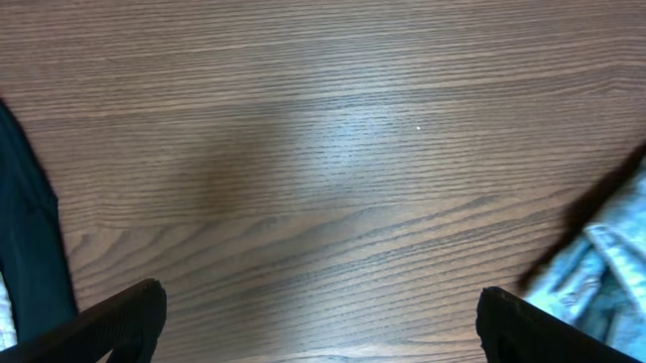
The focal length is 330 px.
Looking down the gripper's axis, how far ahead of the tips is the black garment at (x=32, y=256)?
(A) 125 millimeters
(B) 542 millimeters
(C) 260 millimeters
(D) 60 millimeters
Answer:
A
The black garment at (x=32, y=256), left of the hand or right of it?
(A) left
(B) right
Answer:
A
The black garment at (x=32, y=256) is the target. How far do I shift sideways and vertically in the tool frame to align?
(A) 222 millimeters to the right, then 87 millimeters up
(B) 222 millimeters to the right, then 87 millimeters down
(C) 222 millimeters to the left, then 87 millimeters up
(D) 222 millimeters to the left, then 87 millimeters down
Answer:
D
